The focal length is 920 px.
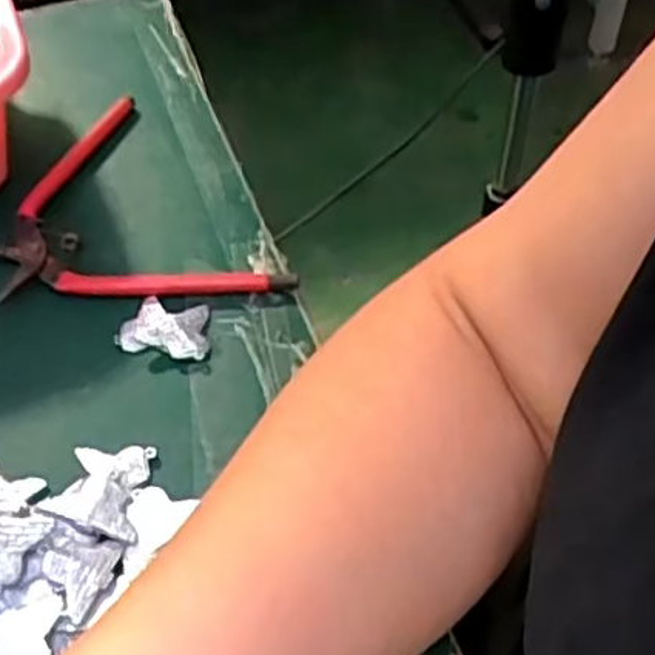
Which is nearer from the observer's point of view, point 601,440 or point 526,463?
point 601,440

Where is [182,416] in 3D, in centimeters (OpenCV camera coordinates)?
(-5.8, 3.6, 36.7)

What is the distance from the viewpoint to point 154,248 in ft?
1.41

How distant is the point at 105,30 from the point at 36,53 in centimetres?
4.3

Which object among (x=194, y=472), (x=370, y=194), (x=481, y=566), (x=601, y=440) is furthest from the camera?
(x=370, y=194)

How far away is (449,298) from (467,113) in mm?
1321

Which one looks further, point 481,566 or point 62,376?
point 62,376

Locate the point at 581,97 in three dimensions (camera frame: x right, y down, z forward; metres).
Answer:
(0.492, -0.443, 1.802)

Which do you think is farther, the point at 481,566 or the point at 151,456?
the point at 151,456

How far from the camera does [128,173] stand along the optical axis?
1.505ft

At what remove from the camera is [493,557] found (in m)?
0.29

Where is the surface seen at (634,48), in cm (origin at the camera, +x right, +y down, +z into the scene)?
(72.5, -65.9, 221.0)

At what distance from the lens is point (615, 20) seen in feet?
6.72

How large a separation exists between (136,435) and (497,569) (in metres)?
0.15

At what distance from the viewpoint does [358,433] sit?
0.28m

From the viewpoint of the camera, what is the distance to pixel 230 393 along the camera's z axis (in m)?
0.37

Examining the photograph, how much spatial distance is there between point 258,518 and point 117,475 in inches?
3.86

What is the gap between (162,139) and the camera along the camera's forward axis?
47.0cm

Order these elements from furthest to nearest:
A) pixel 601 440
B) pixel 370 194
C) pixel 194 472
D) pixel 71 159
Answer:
pixel 370 194 → pixel 71 159 → pixel 194 472 → pixel 601 440

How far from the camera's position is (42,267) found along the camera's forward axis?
1.350 feet

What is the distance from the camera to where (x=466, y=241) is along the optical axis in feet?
1.04

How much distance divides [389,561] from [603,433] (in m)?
0.07

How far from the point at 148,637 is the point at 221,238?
9.07 inches
